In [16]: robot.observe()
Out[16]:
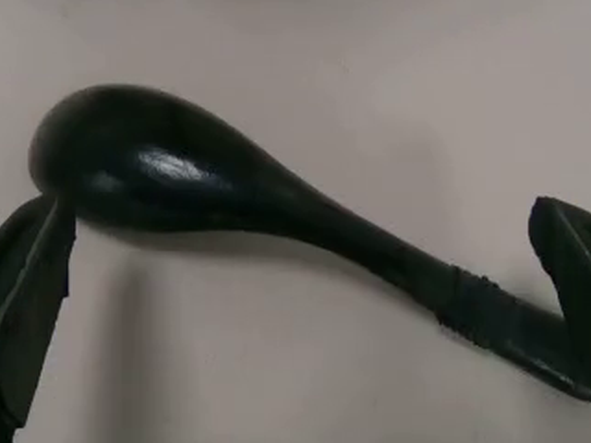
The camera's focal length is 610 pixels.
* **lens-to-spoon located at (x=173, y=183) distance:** 15.5 cm
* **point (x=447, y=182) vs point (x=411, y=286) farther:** Point (x=447, y=182)
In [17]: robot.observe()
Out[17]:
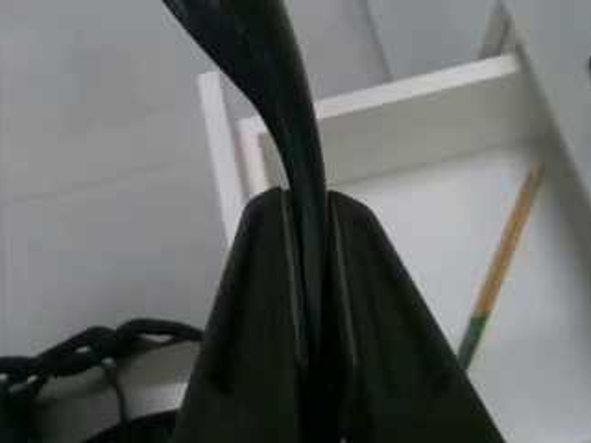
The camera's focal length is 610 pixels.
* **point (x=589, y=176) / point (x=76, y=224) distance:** 91.6 cm
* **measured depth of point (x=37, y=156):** 116.5 cm
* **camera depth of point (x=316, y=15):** 115.8 cm
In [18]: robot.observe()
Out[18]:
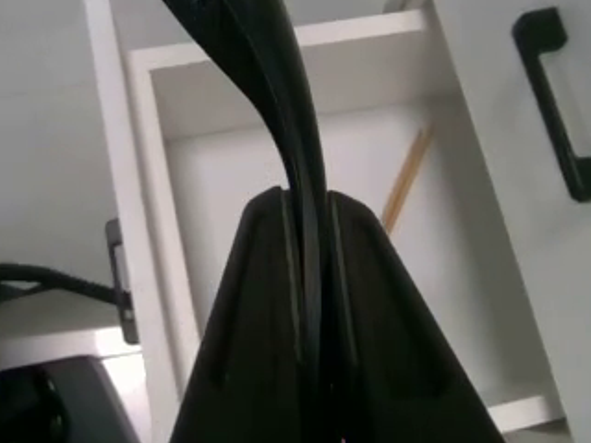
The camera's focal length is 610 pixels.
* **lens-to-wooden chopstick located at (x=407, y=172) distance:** 60.3 cm
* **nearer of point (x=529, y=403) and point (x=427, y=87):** Point (x=529, y=403)
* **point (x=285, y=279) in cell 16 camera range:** 18.4 cm
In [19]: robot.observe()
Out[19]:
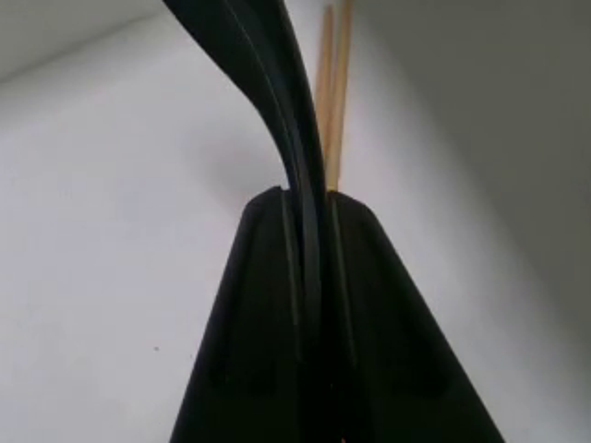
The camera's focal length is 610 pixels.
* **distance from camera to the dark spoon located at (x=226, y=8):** 11.2 cm
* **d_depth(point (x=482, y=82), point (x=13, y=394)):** 6.9 cm
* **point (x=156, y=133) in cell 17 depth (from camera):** 113.3 cm
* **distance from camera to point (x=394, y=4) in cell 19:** 30.5 cm
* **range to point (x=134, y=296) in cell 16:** 17.2 cm
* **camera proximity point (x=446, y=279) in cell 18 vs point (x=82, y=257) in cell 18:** Point (x=446, y=279) in cell 18
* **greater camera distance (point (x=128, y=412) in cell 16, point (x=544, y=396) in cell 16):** Point (x=544, y=396) in cell 16
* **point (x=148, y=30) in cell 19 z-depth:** 27.5 cm
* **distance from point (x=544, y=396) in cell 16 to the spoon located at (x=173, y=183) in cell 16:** 13.3 cm
